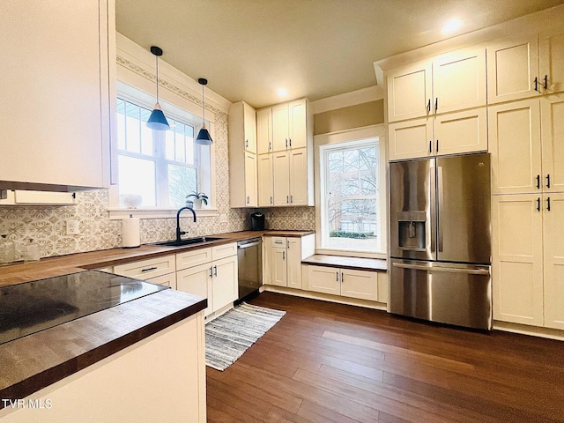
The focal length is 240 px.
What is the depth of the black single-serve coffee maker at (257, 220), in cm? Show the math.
Opposite edges: (257, 211), (257, 230)
Real span ~ 32.2 cm
Span in the image = 230 - 211 = 19 px
Depth = focal length * real span / span in the image = 240 * 32.2 / 19 = 406.7 cm
